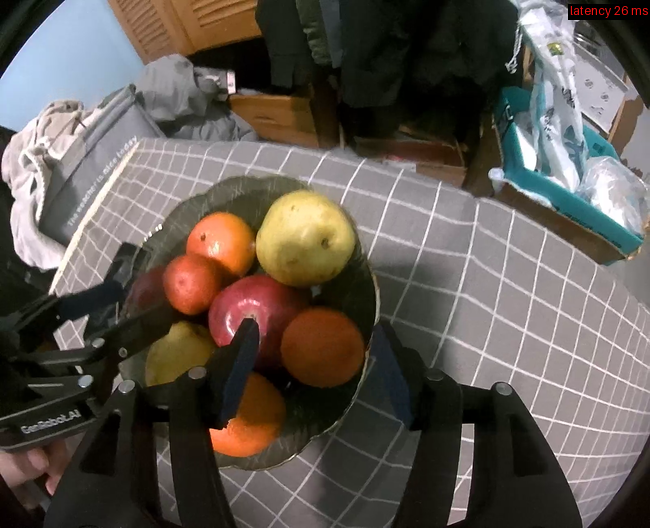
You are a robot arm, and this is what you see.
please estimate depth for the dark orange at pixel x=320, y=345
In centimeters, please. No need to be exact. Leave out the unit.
12

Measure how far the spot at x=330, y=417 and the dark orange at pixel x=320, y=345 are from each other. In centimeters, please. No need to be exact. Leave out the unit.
4

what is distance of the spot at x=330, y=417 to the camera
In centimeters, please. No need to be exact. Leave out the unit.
12

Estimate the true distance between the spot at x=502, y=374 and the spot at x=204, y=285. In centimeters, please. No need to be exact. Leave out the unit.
23

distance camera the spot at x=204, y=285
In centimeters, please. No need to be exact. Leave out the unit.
16

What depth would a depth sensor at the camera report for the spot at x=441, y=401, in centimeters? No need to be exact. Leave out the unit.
6

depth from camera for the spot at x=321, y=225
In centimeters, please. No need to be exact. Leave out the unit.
13

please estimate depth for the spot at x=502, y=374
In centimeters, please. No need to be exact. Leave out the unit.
14

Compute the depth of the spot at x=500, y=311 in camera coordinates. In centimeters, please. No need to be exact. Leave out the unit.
16

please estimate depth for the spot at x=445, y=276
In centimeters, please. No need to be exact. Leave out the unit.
17

